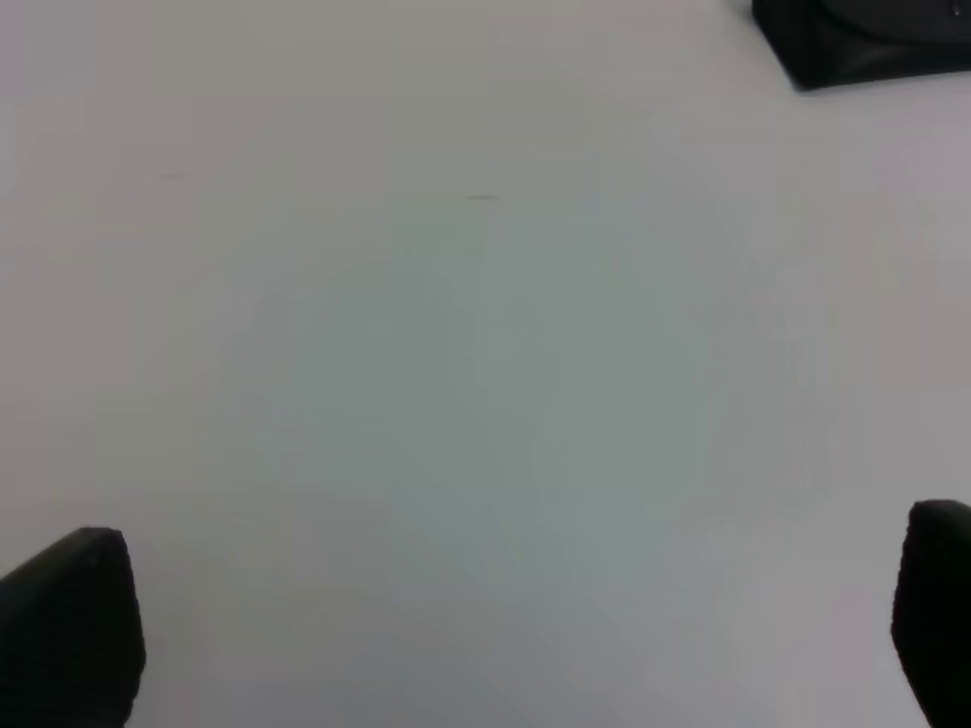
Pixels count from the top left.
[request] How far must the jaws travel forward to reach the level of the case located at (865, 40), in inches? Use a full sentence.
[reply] The along-axis distance from the fingertips to the case located at (865, 40) works out to 15.4 in.
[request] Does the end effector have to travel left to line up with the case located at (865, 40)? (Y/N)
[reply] N
